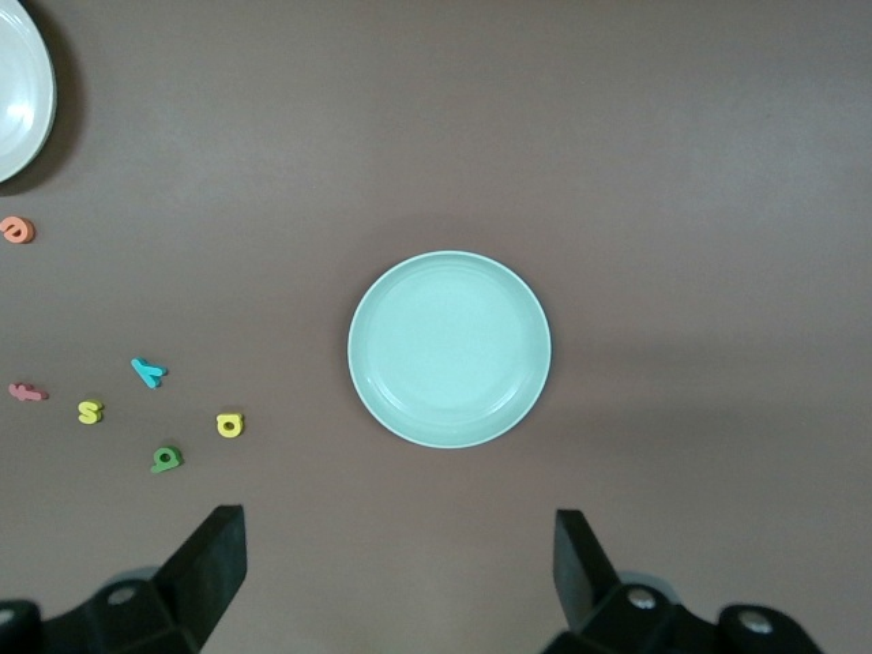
For a two-finger grasp, how wide is the blue plate? Use centimetres. A rough figure will do. Leave out the unit.
Answer: 20
Range to the blue plate? Use centimetres. A rough figure will do. Leave out the unit.
Answer: 53
